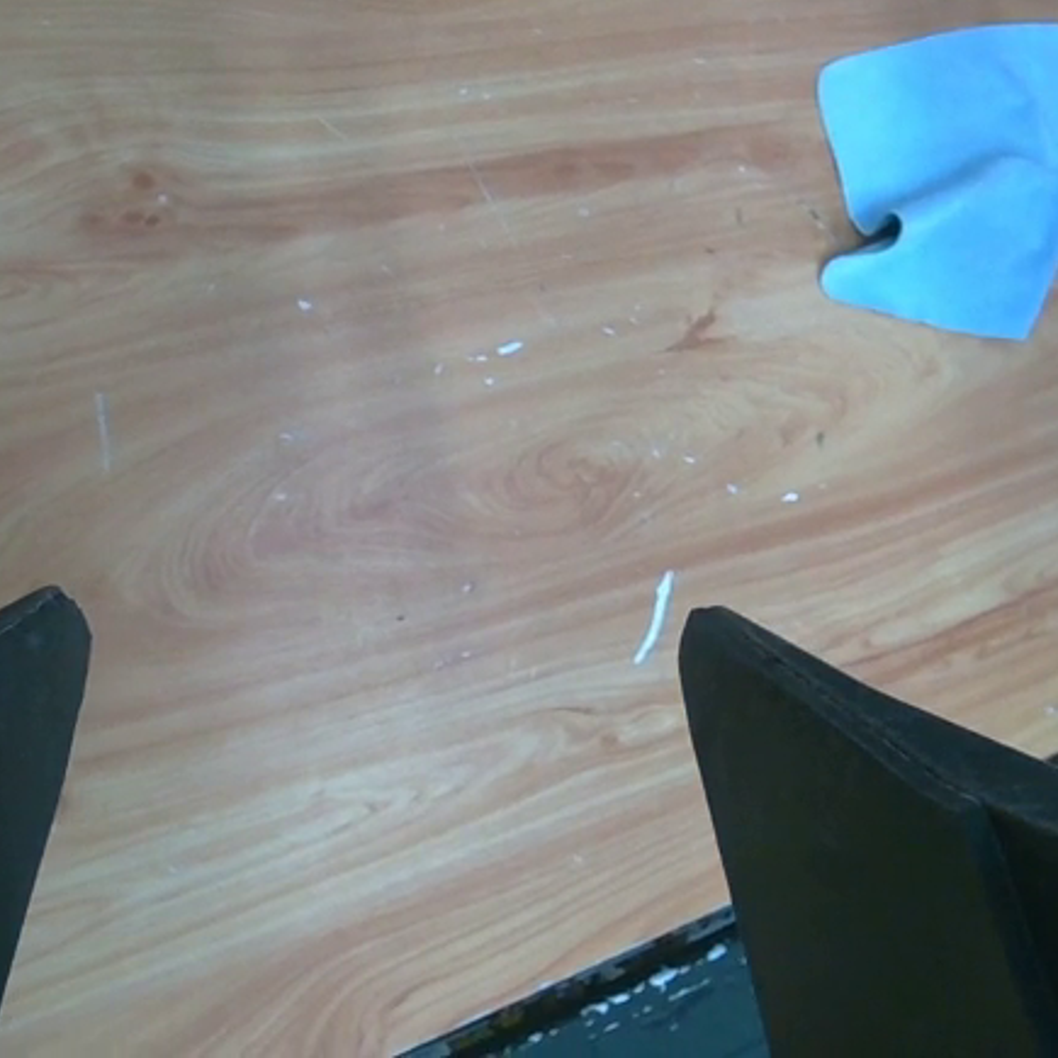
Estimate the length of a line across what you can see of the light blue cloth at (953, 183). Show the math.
Real size ≈ 11.7 cm
Edge pixels: (949, 32), (957, 329)
Size in the image = √((957 − 949)² + (329 − 32)²) = 297 px
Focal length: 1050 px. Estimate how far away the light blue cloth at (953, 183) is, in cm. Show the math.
Distance from the camera = focal length × real size / size in the image = 1050 × 11.7 / 297 = 41.4 cm
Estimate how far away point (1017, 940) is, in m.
0.07
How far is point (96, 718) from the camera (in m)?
0.30
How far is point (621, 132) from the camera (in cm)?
35.8
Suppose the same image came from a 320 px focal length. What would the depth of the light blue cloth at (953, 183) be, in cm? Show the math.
Distance from the camera = focal length × real size / size in the image = 320 × 11.7 / 297 = 12.6 cm
